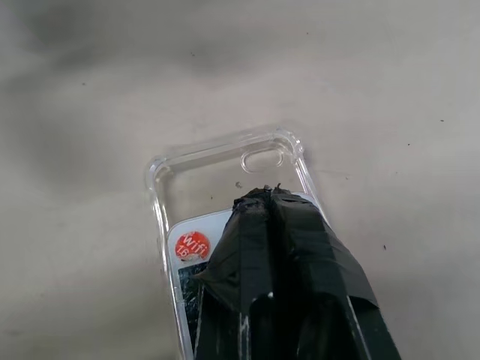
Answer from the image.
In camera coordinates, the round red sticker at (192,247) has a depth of 3.6 in.
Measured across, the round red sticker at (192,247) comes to 0.4 in.
